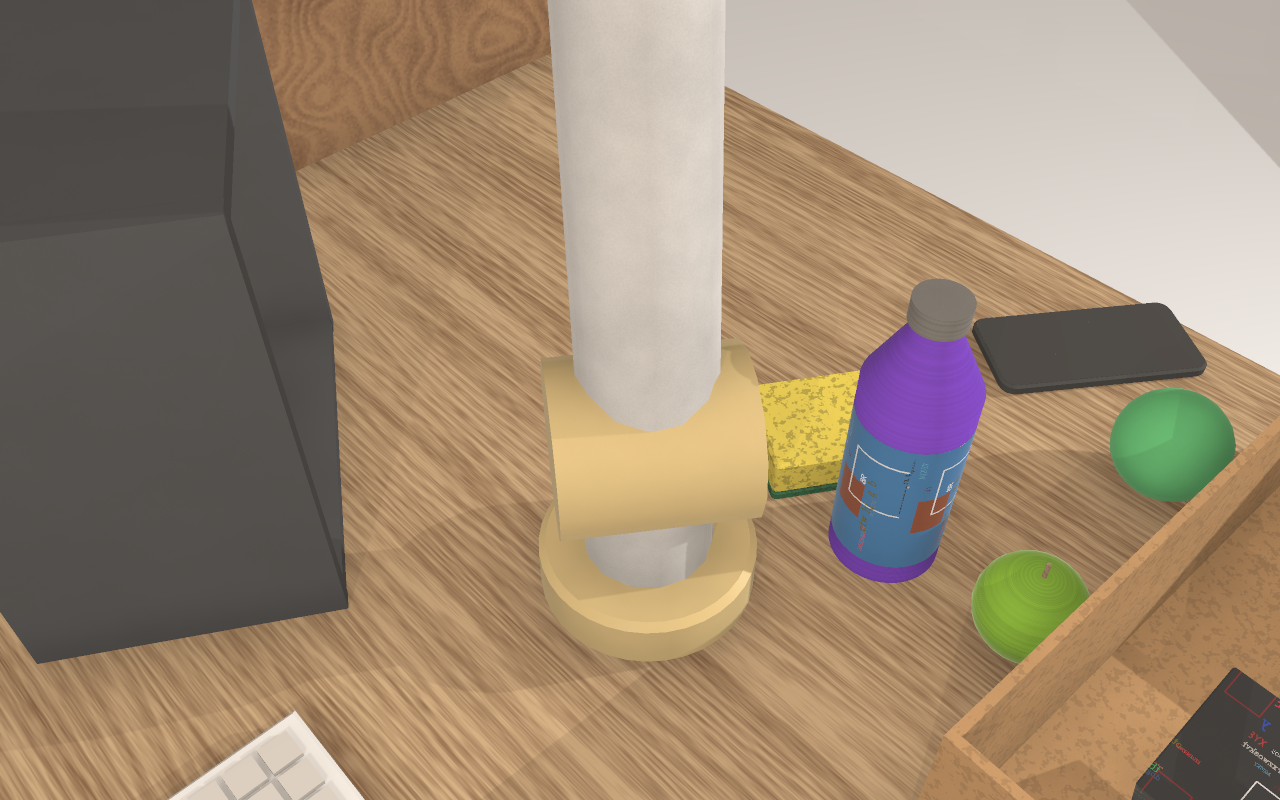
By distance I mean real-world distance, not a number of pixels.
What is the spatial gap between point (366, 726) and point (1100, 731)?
37.0cm

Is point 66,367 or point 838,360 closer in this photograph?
point 66,367

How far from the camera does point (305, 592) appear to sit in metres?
0.61

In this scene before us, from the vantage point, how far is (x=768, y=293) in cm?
81.2

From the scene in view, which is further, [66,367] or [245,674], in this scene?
[245,674]

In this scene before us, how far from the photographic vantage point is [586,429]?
1.696 ft

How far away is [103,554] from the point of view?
0.55m

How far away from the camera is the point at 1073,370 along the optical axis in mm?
747

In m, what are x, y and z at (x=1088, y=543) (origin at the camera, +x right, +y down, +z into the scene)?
(0.259, 0.083, 0.660)

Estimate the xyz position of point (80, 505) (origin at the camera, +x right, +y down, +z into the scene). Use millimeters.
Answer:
(-258, 49, 528)

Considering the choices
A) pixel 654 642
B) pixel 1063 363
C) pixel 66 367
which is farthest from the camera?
pixel 1063 363

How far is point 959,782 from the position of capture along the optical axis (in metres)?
0.45

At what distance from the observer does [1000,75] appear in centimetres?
275.9

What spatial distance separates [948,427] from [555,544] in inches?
8.44

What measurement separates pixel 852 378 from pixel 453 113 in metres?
0.46

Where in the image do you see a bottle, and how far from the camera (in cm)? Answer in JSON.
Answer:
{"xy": [909, 438], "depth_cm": 55.6}

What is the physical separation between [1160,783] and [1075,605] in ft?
0.34

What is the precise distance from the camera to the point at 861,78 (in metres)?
2.75
